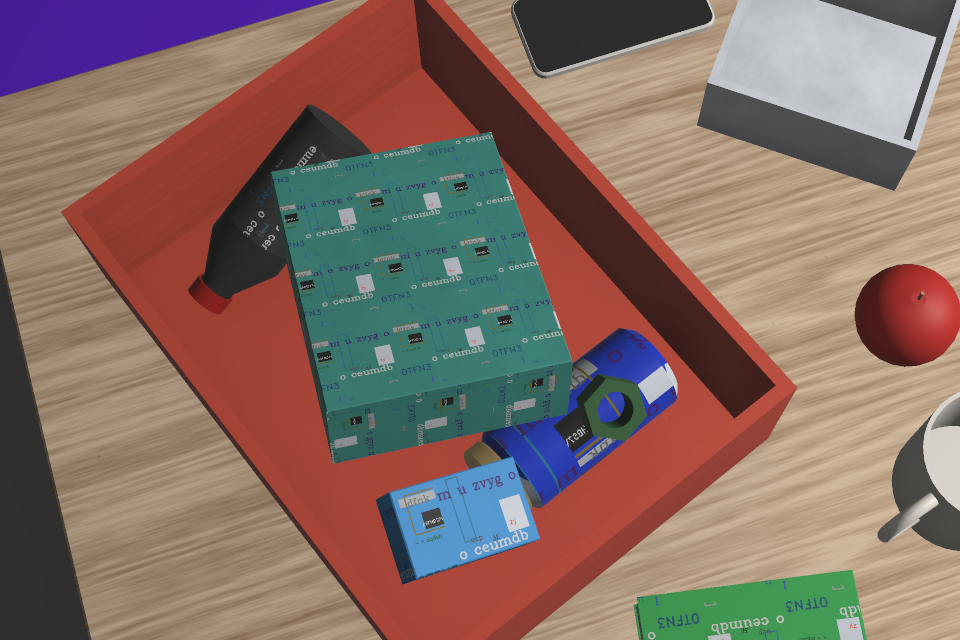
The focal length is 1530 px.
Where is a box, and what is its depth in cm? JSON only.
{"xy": [419, 297], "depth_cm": 94.5}
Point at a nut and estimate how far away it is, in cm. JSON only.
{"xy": [628, 414], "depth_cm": 101.4}
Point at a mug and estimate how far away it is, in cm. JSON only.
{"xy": [923, 484], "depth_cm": 99.9}
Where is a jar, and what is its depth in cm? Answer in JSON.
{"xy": [566, 438], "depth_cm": 102.0}
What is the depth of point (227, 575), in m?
1.059
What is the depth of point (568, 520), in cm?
106.4
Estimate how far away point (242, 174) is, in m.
1.132
